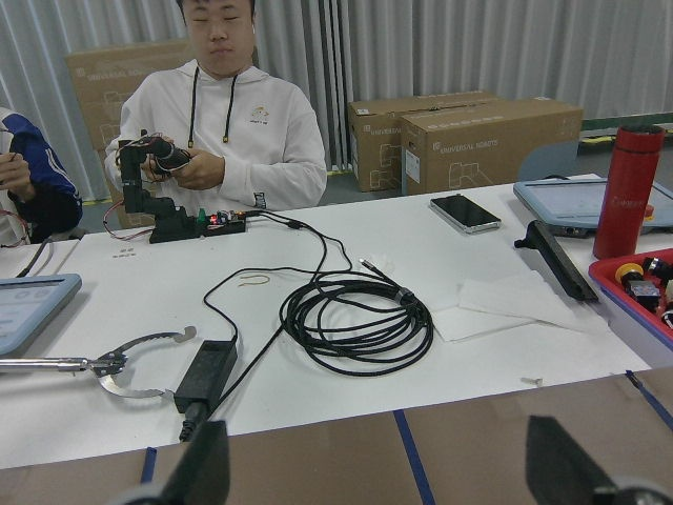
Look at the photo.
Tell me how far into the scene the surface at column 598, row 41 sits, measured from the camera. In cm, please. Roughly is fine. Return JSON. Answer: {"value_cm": 325}
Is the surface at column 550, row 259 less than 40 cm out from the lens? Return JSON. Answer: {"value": false}
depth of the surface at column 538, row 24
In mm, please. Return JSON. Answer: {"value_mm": 3164}
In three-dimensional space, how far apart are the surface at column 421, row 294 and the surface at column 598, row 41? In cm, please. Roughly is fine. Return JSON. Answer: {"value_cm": 329}
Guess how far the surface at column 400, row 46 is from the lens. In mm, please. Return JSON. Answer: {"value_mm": 3113}
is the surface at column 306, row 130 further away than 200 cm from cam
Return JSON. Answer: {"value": false}
